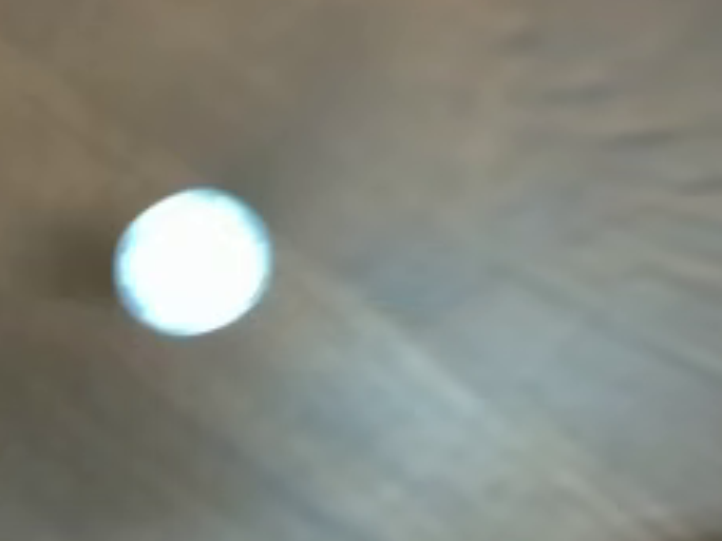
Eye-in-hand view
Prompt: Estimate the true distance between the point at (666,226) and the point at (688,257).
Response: About 0.015 m

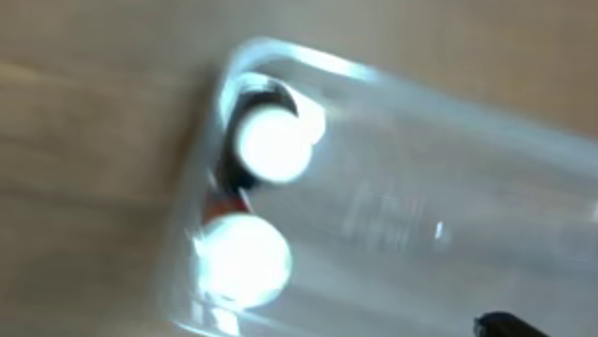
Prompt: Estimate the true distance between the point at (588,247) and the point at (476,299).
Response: About 0.077 m

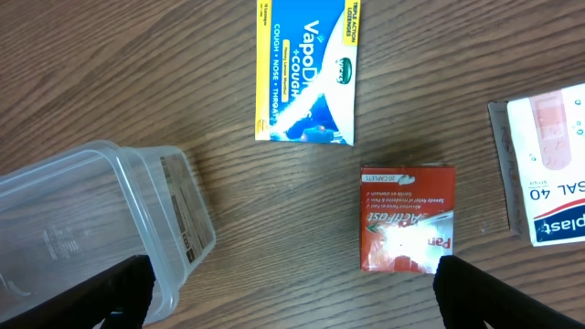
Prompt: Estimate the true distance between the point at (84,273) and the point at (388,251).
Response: About 0.339 m

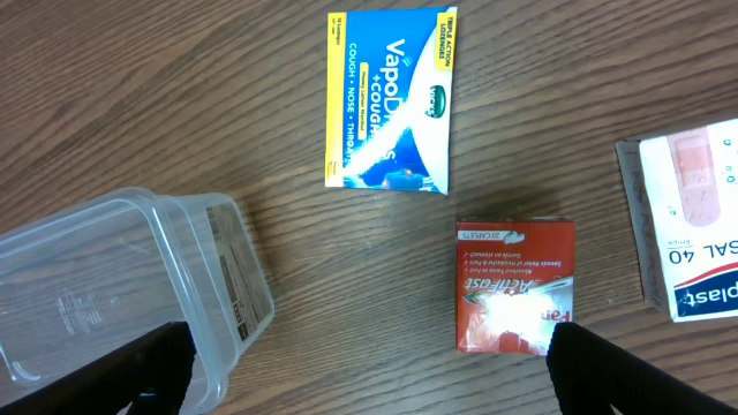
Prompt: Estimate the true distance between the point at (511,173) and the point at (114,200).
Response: About 0.241 m

